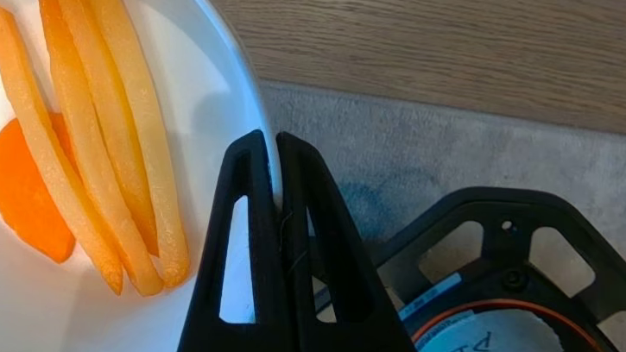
**Question:** If I drew a straight line from the surface at <160, 335> to the surface at <476, 59>, how long would it be? A rough figure will do.
**Answer:** 686 millimeters.

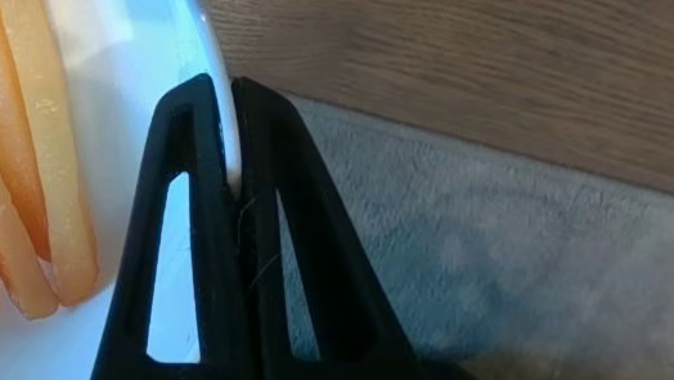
**Question:** If I drew a straight line from the surface at <77, 59> to the surface at <533, 232>, how long would it be? A rough figure will do.
**Answer:** 658 millimeters.

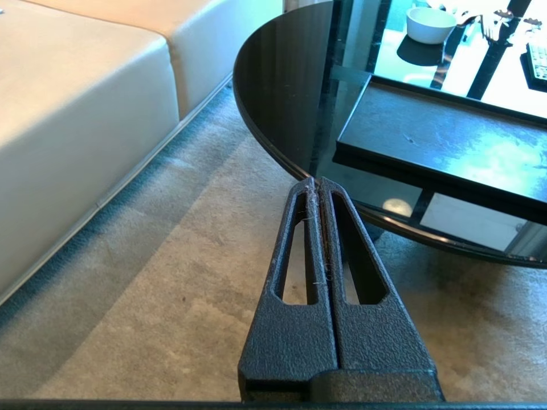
**Question:** If I drew a straight line from the surface at <284, 80> to the surface at <516, 259>, how long would it be? A rough figure will do.
**Answer:** 513 millimeters.

